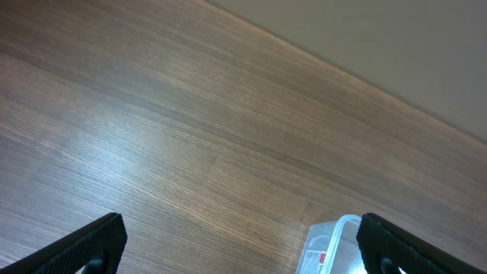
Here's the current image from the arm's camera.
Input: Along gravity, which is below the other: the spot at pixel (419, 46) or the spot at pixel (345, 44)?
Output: the spot at pixel (345, 44)
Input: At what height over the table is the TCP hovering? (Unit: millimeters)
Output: about 277 mm
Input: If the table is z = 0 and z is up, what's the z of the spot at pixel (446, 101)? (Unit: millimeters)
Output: about 37 mm
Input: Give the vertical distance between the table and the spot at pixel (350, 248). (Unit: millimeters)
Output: about 0 mm
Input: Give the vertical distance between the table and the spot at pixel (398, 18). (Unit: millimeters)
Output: about 136 mm
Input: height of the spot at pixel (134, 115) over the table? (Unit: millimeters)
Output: about 0 mm
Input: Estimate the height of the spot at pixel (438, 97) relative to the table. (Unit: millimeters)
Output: about 38 mm
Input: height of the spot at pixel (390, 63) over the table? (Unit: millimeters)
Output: about 58 mm
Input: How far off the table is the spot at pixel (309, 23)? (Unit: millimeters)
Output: about 55 mm
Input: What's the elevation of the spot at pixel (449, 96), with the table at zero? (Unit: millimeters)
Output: about 53 mm
